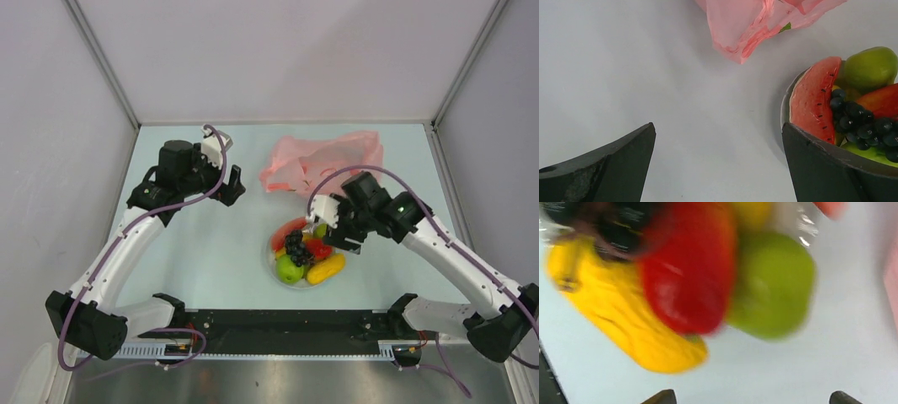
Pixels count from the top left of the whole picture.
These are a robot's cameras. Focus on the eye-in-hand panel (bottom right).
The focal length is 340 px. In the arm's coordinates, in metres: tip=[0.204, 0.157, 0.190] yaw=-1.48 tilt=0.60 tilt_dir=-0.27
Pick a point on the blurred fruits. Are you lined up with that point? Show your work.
Blurred fruits: pixel (688, 253)
Going straight down, the gripper lands at: (709, 310)
Error right in the picture: about -0.022 m
Error up in the picture: about 0.056 m
Picture right, in the arm's axes = (cos(yaw), sin(yaw)) = (cos(-1.48), sin(-1.48)) = (0.091, -0.996)
Picture up, in the arm's axes = (-sin(yaw), cos(yaw)) = (0.996, 0.091)
Move = error right * picture right + error up * picture up = -0.022 * (0.091, -0.996) + 0.056 * (0.996, 0.091) = (0.054, 0.027) m
Target = tip + move = (0.204, 0.157) + (0.054, 0.027) = (0.258, 0.184) m
Length of the move = sqrt(0.054^2 + 0.027^2) = 0.060 m
Lined up (within 0.02 m)? 0.060 >= 0.02, so no
